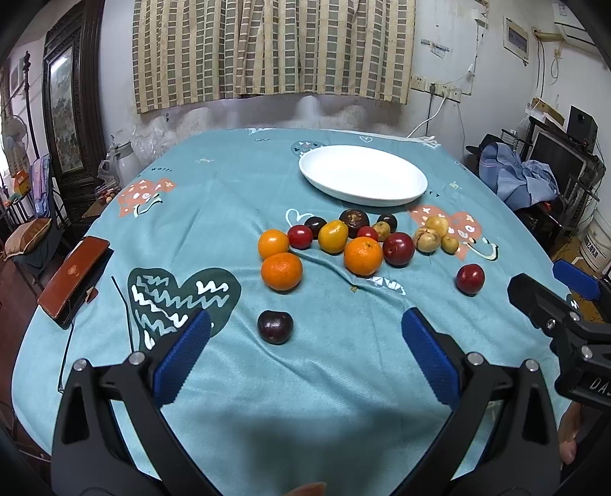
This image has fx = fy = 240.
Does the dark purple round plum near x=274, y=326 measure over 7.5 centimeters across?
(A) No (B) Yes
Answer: A
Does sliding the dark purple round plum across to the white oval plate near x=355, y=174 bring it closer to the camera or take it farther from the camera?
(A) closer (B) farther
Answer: B
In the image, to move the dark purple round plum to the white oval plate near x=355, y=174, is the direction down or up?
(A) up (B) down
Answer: A
